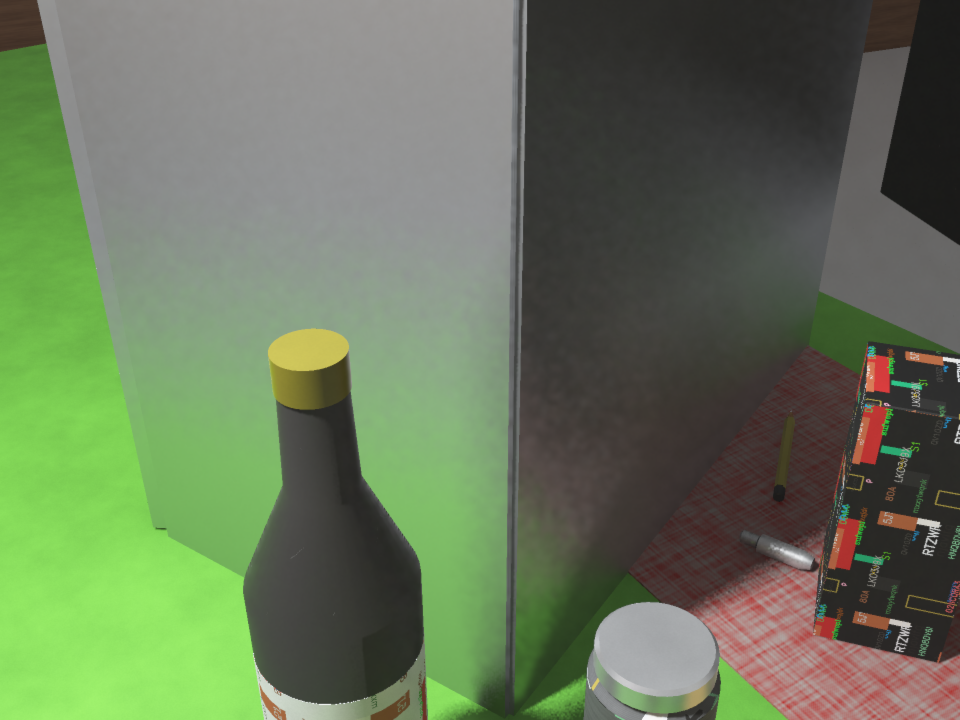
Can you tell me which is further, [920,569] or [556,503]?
[920,569]

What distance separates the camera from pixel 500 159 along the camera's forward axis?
1.457 feet

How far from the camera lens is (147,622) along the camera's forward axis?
2.267ft

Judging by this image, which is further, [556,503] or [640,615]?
[556,503]

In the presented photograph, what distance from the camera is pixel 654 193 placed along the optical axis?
56.9cm

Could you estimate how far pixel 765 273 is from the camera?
789 millimetres

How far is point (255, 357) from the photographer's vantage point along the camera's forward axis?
604 millimetres

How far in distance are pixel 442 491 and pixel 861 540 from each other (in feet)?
0.833

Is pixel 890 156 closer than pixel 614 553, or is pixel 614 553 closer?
pixel 614 553

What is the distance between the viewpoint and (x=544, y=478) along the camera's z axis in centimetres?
56.0

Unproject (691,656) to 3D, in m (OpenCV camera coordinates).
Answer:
(0.096, 0.135, 0.489)

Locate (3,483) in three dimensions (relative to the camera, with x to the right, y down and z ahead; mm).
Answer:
(-360, 93, 812)

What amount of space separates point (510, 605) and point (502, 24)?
311mm

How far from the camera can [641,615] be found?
0.511 metres

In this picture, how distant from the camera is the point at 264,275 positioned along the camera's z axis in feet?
1.858

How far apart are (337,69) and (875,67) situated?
3605 mm

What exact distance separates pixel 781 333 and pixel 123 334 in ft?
1.686

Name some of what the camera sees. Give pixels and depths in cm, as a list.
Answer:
- plug [778,550]: 72.7 cm
- jar [653,666]: 48.4 cm
